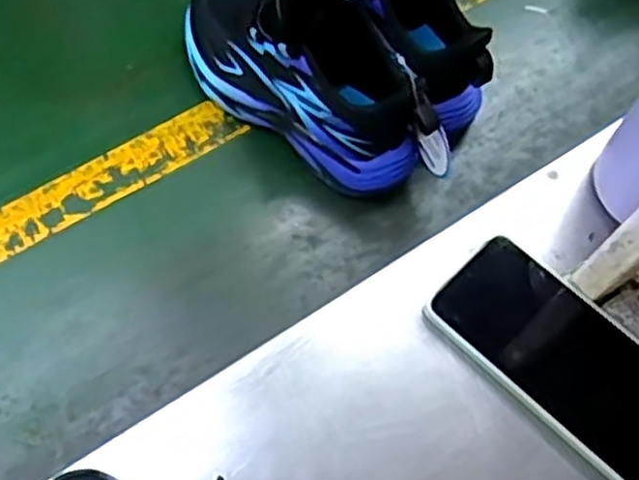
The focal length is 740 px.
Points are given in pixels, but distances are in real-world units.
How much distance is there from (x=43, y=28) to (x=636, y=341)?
1.572 ft

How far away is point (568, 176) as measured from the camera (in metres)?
0.528

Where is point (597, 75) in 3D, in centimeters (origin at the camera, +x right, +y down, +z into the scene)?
(21.1, -12.5, 59.5)

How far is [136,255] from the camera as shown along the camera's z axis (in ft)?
1.624

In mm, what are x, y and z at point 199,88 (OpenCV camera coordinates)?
(-93, -114, 559)

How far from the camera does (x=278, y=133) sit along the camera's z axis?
21.18 inches

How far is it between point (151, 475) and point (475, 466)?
0.186 metres

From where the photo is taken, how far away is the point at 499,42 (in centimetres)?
61.2

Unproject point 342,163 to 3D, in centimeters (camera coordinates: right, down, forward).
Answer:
(1.4, -5.1, 50.8)

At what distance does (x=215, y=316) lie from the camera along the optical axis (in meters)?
0.481

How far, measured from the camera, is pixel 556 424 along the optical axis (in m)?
0.438

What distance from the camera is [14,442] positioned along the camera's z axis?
427 mm

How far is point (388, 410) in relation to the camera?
0.431 m

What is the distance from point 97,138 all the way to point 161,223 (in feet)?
0.276

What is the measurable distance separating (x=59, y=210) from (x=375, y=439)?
0.872 ft

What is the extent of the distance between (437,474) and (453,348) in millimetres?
77

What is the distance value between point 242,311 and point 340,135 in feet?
0.435

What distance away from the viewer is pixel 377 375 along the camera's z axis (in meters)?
0.440
